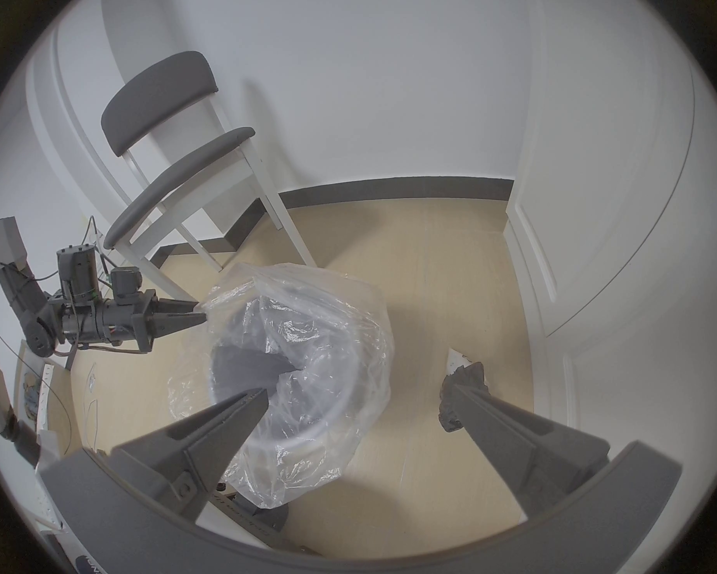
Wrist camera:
### Is the gap between the camera and the spot at x=496, y=317 smaller than 1.1 metres? Reply YES or NO.
YES

### Measure the spot at x=496, y=317 to the spot at x=174, y=317, straight line. Round it.
0.61 metres

### Say the depth of the spot at x=174, y=317. Round it.
Its depth is about 0.19 metres.

### With the spot at x=450, y=358 as zero, what's the depth of the spot at x=437, y=187? Round it.
My estimate is 0.32 metres.

### Which one is more distant from the lens: the spot at x=459, y=456 or the spot at x=490, y=349?
The spot at x=490, y=349 is more distant.

### Guess how far the spot at x=211, y=264 is from the lens. Round it.
That's 0.73 metres.

### Estimate the real-world distance between the spot at x=490, y=349 and the spot at x=459, y=456. Round it.
Looks like 0.24 metres.

### Can you measure the spot at x=437, y=187 to the spot at x=450, y=358? Round it.
Somewhere around 0.63 metres.

